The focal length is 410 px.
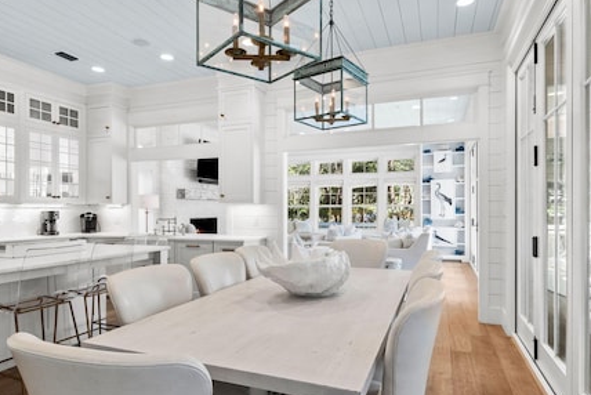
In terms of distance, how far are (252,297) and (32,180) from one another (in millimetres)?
4427

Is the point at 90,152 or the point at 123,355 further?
the point at 90,152

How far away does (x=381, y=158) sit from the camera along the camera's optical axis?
10.4 meters

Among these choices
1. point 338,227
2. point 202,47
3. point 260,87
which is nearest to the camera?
point 202,47

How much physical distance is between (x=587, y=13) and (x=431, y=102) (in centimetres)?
264

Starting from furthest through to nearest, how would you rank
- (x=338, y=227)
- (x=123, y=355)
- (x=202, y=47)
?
(x=338, y=227) > (x=202, y=47) > (x=123, y=355)

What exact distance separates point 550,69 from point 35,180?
5608mm

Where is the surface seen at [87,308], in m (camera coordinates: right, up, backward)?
(-1.82, -0.98, -3.54)

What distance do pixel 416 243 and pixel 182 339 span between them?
4.40 meters

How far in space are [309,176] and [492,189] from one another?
7.16 meters

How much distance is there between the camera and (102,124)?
5836 mm

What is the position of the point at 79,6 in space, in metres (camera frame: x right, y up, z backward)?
(-1.88, 1.66, -3.61)

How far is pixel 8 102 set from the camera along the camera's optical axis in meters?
4.93

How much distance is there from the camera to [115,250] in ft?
10.2

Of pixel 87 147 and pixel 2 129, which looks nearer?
pixel 2 129

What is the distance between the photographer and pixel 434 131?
4357mm

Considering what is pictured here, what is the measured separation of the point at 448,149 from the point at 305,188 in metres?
3.78

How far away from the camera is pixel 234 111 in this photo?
5165 mm

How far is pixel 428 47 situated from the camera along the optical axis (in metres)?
4.40

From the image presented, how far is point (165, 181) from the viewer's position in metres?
7.40

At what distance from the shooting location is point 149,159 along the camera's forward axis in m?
5.99

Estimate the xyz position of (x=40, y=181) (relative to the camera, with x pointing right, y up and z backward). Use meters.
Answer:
(-3.27, 0.20, -5.26)
